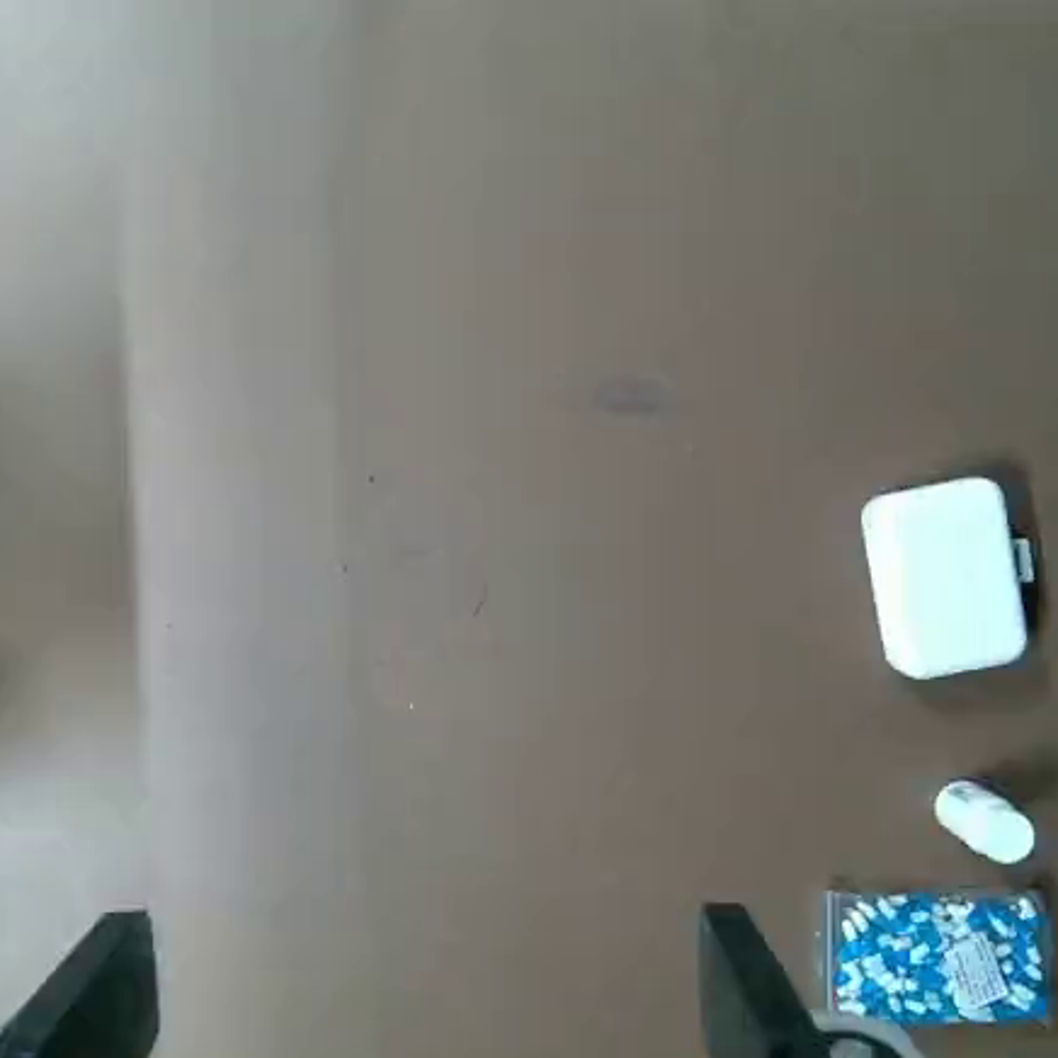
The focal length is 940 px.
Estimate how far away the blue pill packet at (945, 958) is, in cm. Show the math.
Real size ≈ 13.5 cm
Opposite edges: (828, 958), (1051, 958)
Apparent size = 1051 - 828 = 223 px
Depth = focal length × real size / apparent size = 940 × 13.5 / 223 = 56.9 cm
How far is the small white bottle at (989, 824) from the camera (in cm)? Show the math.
Real size ≈ 6.0 cm
Opposite edges: (942, 789), (1027, 853)
Apparent size = √((1027 - 942)² + (853 - 789)²) = 106 px
Depth = focal length × real size / apparent size = 940 × 6.0 / 106 = 53.2 cm
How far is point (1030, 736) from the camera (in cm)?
56.7
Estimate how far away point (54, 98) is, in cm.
56.2
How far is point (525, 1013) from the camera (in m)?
0.587
